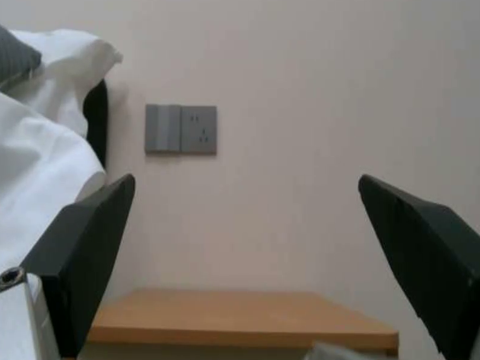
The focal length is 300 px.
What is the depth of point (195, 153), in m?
0.730
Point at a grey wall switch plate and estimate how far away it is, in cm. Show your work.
Pixel: (198, 118)
Edge pixels: (181, 129), (216, 129)
Apparent span = 216 - 181 = 35 px
Real span ~ 8.6 cm
Distance = focal length * real span / apparent span = 300 * 8.6 / 35 = 73.7 cm
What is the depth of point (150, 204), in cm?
71.3
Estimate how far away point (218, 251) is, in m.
0.705
